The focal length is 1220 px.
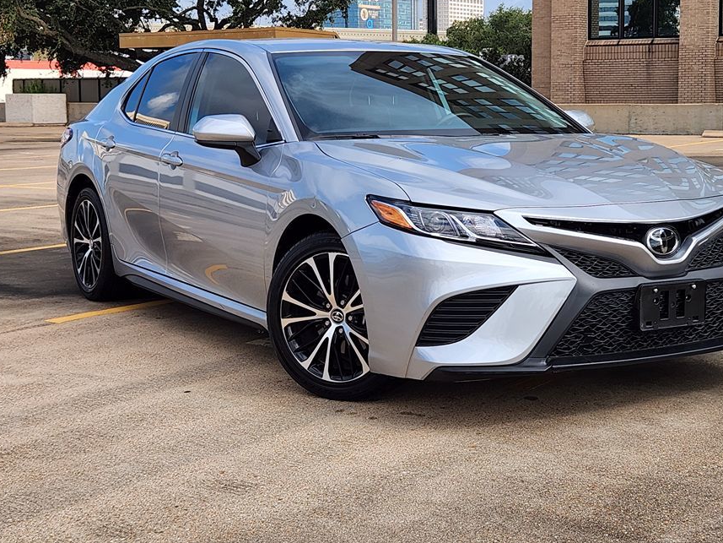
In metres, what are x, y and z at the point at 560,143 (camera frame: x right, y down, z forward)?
(0.96, -0.62, 5.86)

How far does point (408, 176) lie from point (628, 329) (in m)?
1.09

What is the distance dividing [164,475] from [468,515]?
1157mm

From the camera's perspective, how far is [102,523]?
3944 millimetres

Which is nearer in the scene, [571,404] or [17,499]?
[17,499]

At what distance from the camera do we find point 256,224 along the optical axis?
18.8 feet

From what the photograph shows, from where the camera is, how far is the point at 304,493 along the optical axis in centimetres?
418

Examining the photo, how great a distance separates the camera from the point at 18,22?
1838 inches

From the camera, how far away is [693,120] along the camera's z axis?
110 ft

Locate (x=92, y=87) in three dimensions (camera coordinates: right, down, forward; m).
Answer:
(-11.85, -8.11, 54.23)

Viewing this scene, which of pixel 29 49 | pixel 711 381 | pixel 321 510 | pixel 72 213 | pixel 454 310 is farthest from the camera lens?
pixel 29 49

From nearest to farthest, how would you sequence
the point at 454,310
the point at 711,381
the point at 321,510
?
1. the point at 321,510
2. the point at 454,310
3. the point at 711,381

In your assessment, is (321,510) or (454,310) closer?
(321,510)

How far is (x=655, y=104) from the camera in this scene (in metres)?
34.5

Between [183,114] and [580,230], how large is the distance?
280cm

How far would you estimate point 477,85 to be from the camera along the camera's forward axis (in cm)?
660

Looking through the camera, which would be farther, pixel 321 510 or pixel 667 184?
pixel 667 184

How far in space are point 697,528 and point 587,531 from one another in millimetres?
343

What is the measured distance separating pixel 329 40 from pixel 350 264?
1903 mm

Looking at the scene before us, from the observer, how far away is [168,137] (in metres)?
6.74

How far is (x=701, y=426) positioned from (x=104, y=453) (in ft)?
7.71

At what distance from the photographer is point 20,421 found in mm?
5132

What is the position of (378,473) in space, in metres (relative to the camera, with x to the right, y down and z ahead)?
(0.06, 0.72, 4.37)
